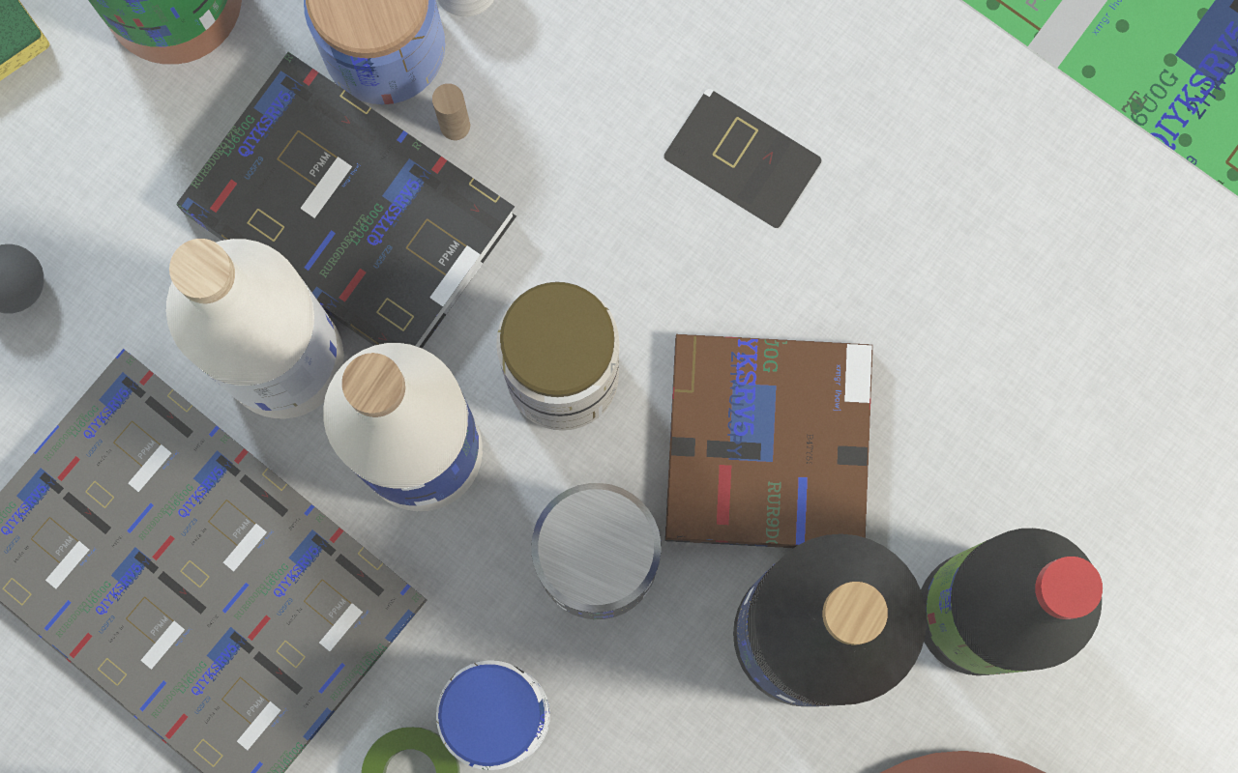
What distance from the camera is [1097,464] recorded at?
1.474 metres

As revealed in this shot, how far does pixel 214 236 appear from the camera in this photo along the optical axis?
4.896 ft

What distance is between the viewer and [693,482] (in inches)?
57.15

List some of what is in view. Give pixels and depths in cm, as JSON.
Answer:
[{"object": "bottle", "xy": [403, 426], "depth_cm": 124.0}]

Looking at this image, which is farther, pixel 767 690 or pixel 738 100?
pixel 738 100

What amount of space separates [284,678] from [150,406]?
186 mm

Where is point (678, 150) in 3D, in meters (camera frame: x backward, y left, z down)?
(-1.500, -0.037, -0.148)

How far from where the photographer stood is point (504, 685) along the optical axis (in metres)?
1.322

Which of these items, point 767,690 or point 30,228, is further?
point 30,228

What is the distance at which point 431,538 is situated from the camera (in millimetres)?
1467

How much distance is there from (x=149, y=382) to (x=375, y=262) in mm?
157

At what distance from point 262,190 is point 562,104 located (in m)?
0.196

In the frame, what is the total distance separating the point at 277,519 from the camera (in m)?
1.450

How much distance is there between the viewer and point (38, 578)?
144.5 cm

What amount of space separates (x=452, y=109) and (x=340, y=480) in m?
0.238

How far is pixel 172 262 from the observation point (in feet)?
3.885

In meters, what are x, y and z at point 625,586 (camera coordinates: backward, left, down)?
(-1.353, -0.004, 0.114)
